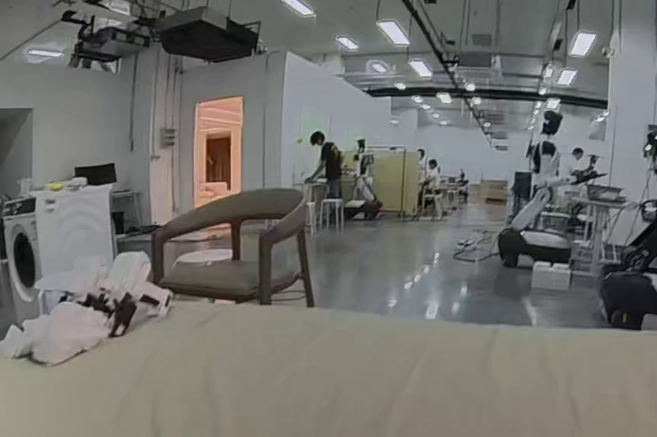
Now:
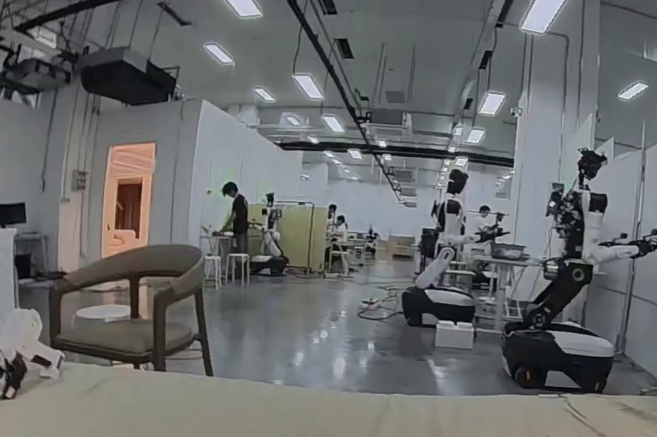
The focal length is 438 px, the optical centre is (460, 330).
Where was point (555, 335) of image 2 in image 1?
[652, 278]
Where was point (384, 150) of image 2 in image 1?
[473, 94]
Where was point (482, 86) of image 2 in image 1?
[571, 27]
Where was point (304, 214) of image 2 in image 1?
[396, 159]
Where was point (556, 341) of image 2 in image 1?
[653, 284]
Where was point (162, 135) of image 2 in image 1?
[248, 88]
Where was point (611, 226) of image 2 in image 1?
out of view
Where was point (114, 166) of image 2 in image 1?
[202, 121]
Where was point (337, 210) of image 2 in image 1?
[428, 155]
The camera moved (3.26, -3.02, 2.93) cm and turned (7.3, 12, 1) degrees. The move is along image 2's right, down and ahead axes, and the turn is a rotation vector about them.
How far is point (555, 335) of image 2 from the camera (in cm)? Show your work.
In image 1: (652, 278)
Lens distortion: too large to triangulate
Depth ~ 264.6 cm
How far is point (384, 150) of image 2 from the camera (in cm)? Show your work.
In image 1: (473, 94)
Lens distortion: too large to triangulate
Depth ~ 716.7 cm
